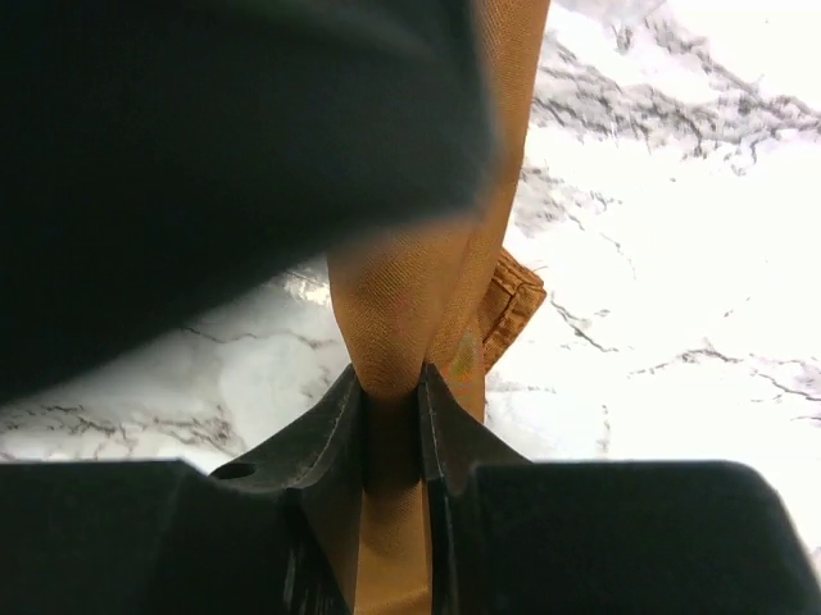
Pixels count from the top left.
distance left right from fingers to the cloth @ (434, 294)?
From here, 11 mm right.

